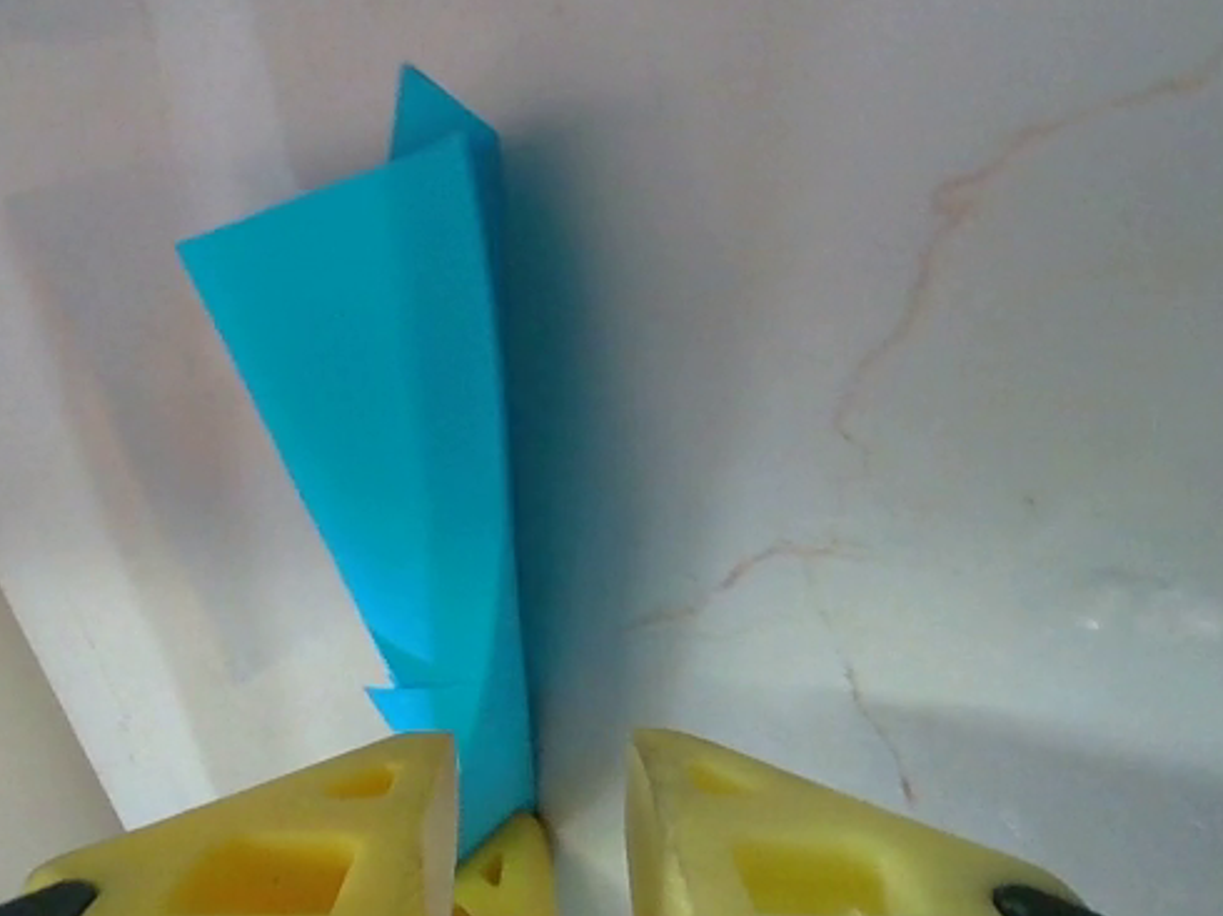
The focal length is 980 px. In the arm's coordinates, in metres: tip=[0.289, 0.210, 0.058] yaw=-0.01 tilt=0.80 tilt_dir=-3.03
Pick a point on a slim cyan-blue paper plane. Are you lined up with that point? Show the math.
Slim cyan-blue paper plane: at (398, 240)
Going straight down, the gripper lands at: (815, 561)
Offset right in the image ~ -0.067 m
Offset up in the image ~ 0.026 m
Image right, in the arm's axes = (cos(yaw), sin(yaw)) = (cos(-0.01), sin(-0.01)) = (1.000, -0.010)
Image up, in the arm's axes = (-sin(yaw), cos(yaw)) = (0.010, 1.000)
Move = offset right * image right + offset up * image up = -0.067 * (1.000, -0.010) + 0.026 * (0.010, 1.000) = (-0.067, 0.027) m
New position = tip + move = (0.289, 0.210) + (-0.067, 0.027) = (0.222, 0.237) m
Distance to move = sqrt((-0.067)**2 + 0.027**2) = 0.072 m
Lined up (within 0.02 m)? 0.072 >= 0.02, so no
